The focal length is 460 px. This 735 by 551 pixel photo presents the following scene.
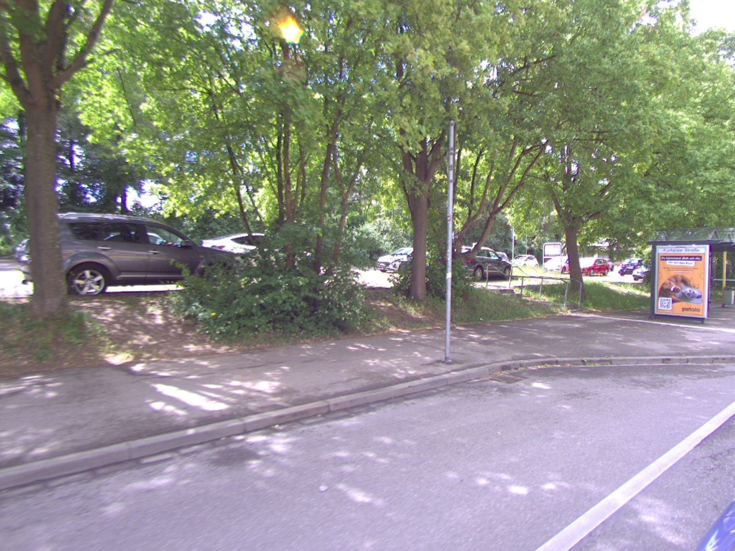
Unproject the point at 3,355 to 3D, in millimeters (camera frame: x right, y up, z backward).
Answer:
(-4788, -1008, -6189)

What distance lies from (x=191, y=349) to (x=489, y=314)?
25.6ft

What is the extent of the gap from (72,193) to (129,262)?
18.5 m

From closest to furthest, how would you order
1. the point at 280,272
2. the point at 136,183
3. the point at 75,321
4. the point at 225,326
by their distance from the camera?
the point at 75,321 < the point at 225,326 < the point at 280,272 < the point at 136,183

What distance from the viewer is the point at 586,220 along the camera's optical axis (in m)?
20.0

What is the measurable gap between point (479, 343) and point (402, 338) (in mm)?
1440

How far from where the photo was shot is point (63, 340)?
673 cm

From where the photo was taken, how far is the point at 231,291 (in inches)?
339

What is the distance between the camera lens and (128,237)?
35.2ft

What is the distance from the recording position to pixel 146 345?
708 cm

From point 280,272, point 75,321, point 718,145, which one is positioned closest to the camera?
point 75,321

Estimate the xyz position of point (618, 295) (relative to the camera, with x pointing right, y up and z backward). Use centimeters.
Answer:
(1103, -83, -1978)

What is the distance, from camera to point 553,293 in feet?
57.9

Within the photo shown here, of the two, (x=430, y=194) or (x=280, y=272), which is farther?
(x=430, y=194)

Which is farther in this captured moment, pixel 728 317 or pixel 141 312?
pixel 728 317

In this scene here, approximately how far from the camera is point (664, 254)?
13325mm

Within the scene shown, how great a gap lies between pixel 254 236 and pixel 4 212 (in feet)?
74.4

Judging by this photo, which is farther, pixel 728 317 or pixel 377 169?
pixel 728 317

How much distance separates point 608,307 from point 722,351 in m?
8.42

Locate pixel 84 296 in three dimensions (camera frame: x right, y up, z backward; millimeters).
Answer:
(-5375, -371, -8878)

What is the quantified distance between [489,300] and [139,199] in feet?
76.8

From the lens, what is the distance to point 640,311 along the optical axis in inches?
595

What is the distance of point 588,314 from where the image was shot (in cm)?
1377
